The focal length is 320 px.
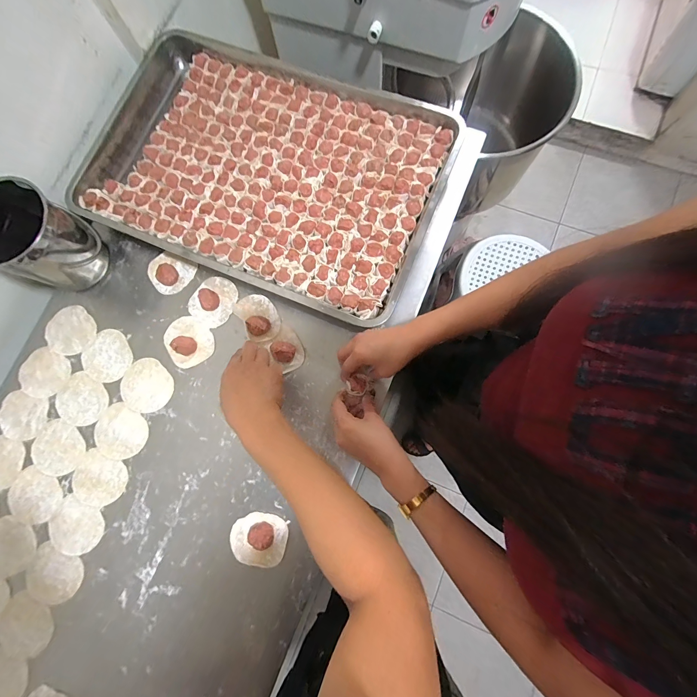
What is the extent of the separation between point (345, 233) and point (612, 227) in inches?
52.54

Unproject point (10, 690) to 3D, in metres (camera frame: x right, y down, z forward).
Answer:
(-0.469, 0.474, 0.445)

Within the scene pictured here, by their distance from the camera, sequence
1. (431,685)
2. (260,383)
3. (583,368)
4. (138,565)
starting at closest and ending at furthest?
(583,368), (431,685), (260,383), (138,565)

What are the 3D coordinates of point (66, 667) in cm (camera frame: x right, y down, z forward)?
(-39.7, 45.0, 45.3)

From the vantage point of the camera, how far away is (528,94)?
1052 millimetres

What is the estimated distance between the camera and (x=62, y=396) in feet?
1.716

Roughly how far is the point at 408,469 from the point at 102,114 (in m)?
0.779

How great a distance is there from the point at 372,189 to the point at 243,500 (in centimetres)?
53.4

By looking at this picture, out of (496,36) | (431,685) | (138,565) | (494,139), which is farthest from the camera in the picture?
(494,139)

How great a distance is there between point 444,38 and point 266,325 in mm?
651

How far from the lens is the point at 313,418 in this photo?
0.501 m

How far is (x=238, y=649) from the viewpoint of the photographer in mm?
453

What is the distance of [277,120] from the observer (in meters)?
0.563

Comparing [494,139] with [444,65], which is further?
[494,139]

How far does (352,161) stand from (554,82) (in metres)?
0.942

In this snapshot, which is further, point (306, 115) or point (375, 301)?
point (306, 115)

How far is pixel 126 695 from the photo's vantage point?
1.449ft

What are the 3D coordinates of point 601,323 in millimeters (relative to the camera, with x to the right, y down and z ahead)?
(142, -14, 180)

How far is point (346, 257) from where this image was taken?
1.686ft

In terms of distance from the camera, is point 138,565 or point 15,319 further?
point 15,319

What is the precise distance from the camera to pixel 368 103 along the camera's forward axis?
1.793 feet

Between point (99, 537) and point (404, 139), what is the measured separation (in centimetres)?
79.1

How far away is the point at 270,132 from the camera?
56.0 centimetres
